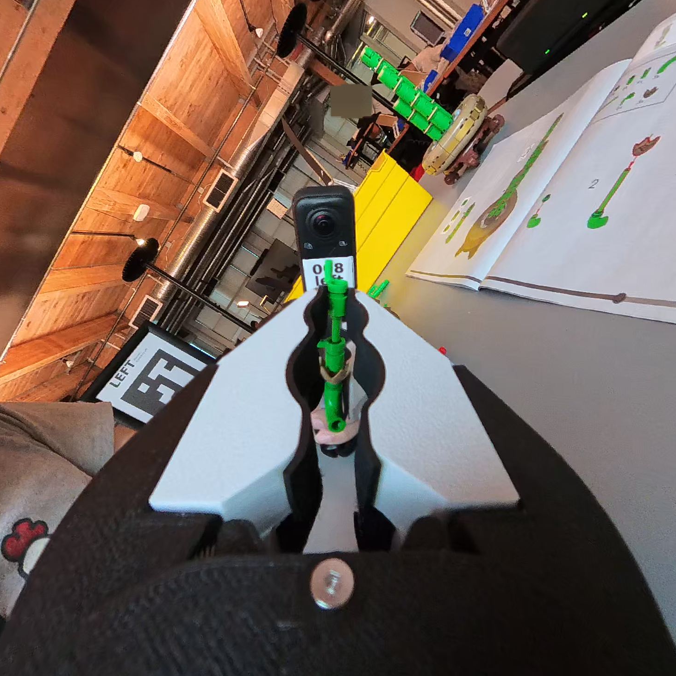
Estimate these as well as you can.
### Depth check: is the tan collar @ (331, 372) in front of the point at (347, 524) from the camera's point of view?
yep

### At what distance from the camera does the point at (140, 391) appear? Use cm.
92.4

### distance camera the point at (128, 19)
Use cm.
245.9

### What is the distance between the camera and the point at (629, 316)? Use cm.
13.5

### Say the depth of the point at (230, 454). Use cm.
7.3

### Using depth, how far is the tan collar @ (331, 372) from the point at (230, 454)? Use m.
0.080

